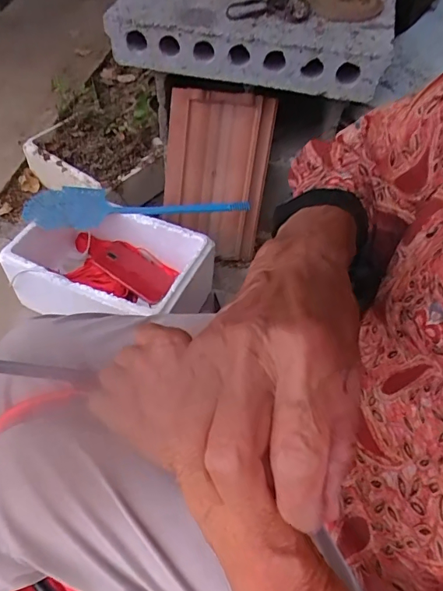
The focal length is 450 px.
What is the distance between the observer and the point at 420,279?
0.288m

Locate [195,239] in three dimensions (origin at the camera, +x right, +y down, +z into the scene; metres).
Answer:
(-0.050, -0.106, 0.859)

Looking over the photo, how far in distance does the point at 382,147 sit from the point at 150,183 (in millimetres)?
825

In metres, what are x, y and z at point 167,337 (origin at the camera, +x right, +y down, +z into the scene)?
(-0.035, 0.027, 0.286)

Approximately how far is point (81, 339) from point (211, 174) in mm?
659

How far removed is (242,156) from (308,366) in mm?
840

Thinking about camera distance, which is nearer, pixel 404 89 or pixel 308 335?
pixel 308 335

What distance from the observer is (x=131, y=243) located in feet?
3.065

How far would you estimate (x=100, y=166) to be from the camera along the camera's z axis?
3.568 feet

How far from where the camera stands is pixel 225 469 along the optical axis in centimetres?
16.4

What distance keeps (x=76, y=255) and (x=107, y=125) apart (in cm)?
40.1

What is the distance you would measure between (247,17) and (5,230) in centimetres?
74.0

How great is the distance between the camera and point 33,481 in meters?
0.332

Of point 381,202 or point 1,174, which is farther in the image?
point 1,174

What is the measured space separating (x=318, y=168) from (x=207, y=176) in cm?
64.0

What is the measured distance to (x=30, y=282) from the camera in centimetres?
79.6

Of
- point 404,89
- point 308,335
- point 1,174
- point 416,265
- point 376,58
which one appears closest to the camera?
point 308,335

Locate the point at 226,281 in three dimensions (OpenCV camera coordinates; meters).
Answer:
(0.009, -0.031, 0.997)

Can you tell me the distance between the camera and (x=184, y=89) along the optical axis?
0.875 metres

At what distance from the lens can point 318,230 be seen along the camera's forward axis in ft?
0.884

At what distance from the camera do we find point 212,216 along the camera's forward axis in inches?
38.37

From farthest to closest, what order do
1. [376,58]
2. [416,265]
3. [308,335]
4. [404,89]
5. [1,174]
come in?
[1,174], [404,89], [376,58], [416,265], [308,335]
